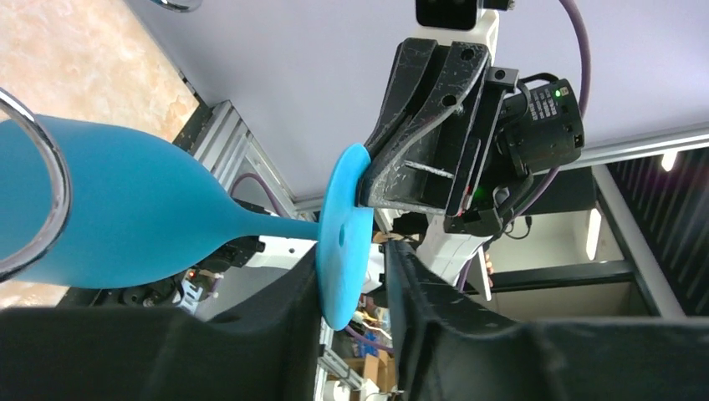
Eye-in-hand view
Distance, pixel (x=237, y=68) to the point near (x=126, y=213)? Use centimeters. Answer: about 56.7 cm
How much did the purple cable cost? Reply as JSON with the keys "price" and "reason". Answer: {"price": null, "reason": "The photo doesn't show what the cable cost."}
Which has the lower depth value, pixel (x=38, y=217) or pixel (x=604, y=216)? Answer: pixel (x=38, y=217)
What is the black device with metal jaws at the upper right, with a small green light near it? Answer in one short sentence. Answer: It is a gripper on the end of another robot arm.
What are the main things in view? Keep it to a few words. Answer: Robot grippers, a blue object, metal rings, a tabletop, metal frames, cables, ceiling lights
